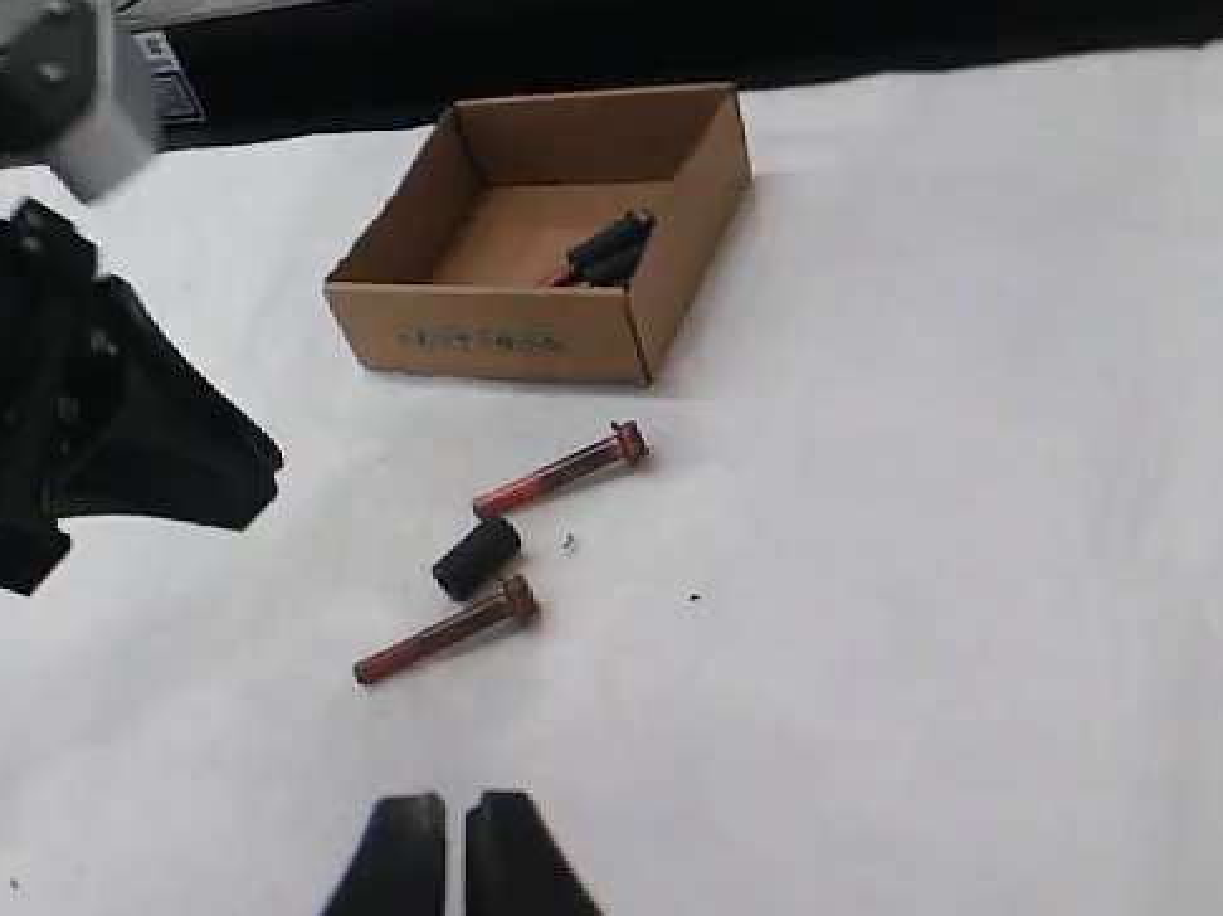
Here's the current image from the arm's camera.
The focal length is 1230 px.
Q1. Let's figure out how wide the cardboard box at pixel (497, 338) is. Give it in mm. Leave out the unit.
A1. 168

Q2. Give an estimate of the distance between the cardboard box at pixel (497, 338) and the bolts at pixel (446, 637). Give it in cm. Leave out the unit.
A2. 14.7

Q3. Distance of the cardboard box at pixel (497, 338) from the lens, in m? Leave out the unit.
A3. 0.538

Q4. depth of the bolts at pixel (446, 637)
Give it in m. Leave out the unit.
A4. 0.459

